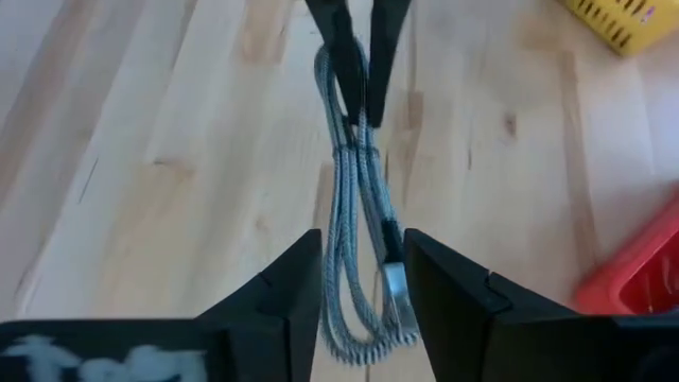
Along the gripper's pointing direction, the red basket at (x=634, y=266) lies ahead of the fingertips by 3 centimetres.
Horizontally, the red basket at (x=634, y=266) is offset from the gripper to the right.
